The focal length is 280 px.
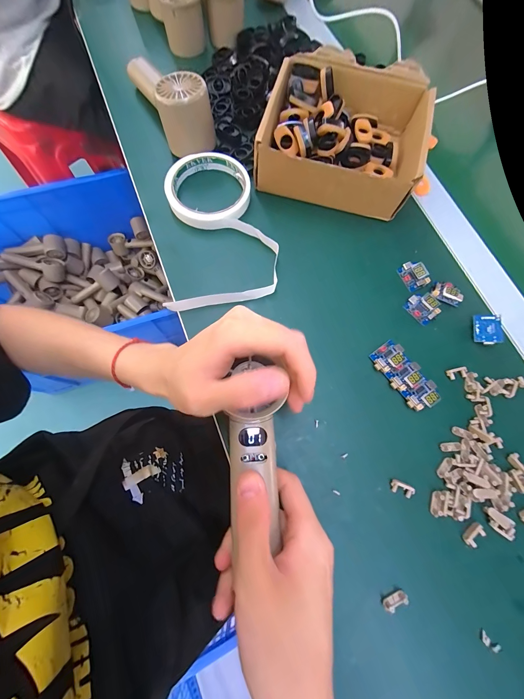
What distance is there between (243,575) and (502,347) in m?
0.303

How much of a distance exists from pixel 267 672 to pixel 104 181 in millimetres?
989

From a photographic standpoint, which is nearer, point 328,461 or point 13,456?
point 328,461

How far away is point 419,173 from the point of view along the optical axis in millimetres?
263

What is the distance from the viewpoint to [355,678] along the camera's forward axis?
201mm

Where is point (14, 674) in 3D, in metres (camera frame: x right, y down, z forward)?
(-0.157, 0.206, 0.175)

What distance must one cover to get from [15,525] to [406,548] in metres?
0.325

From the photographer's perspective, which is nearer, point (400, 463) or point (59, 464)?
point (400, 463)

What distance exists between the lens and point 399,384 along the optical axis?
0.839 ft

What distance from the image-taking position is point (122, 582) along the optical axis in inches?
11.53

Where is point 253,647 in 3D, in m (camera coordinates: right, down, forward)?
(-0.004, 0.153, 0.142)

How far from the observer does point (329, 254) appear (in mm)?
307

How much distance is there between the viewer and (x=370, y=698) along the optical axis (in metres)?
0.200

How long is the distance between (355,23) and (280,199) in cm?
24.5

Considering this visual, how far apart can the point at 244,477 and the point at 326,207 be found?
0.969ft

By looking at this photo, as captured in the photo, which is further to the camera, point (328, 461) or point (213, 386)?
point (328, 461)

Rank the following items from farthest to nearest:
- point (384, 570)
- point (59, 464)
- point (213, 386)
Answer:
point (59, 464) > point (384, 570) > point (213, 386)

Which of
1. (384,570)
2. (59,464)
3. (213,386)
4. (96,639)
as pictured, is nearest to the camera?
(213,386)

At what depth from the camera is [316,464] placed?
9.46 inches

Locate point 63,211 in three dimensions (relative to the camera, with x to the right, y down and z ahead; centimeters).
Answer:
(-58.3, -40.4, 81.3)

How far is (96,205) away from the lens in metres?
0.826

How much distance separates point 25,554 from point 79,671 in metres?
0.129

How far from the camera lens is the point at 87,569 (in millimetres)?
284
